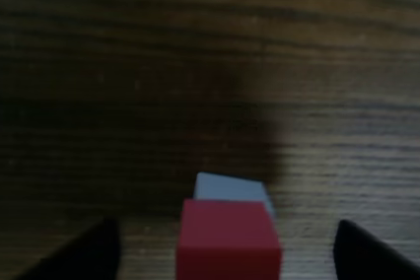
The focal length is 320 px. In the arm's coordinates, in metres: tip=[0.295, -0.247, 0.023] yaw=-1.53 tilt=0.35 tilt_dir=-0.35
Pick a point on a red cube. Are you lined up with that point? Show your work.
Red cube: at (229, 249)
Going straight down, the gripper lands at: (223, 239)
Error right in the image ≈ -0.001 m
Error up in the image ≈ 0.011 m, ignoring height (the point only appears below the landing spot because of the viewpoint)
Image right, in the arm's axes = (cos(yaw), sin(yaw)) = (cos(-1.53), sin(-1.53)) = (0.041, -0.999)
Image up, in the arm's axes = (-sin(yaw), cos(yaw)) = (0.999, 0.041)
Move = error right * image right + error up * image up = -0.001 * (0.041, -0.999) + 0.011 * (0.999, 0.041) = (0.011, 0.001) m
Goal = tip + move = (0.295, -0.247) + (0.011, 0.001) = (0.306, -0.246) m
Distance to move = sqrt(0.011^2 + 0.001^2) = 0.011 m
Lined up (within 0.02 m)? 0.011 < 0.02, so yes
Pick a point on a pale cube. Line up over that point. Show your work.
Pale cube: at (230, 187)
Going straight down, the gripper lands at: (223, 239)
Error right in the image ≈ 0.004 m
Error up in the image ≈ 0.008 m
Image right, in the arm's axes = (cos(yaw), sin(yaw)) = (cos(-1.53), sin(-1.53)) = (0.041, -0.999)
Image up, in the arm's axes = (-sin(yaw), cos(yaw)) = (0.999, 0.041)
Move = error right * image right + error up * image up = 0.004 * (0.041, -0.999) + 0.008 * (0.999, 0.041) = (0.008, -0.004) m
Goal = tip + move = (0.295, -0.247) + (0.008, -0.004) = (0.303, -0.251) m
Distance to move = sqrt(0.008^2 + (-0.004)^2) = 0.009 m
Already lined up (within 0.02 m)? 0.009 < 0.02, so yes
